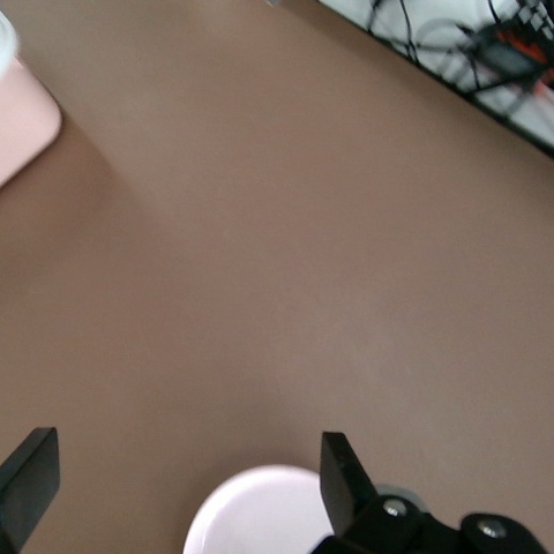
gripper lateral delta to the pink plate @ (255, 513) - Right: 4.3 centimetres
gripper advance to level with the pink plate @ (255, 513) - 22.6 centimetres
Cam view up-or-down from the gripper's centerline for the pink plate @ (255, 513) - Down
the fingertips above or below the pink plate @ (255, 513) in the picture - Above
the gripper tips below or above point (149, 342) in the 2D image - Below
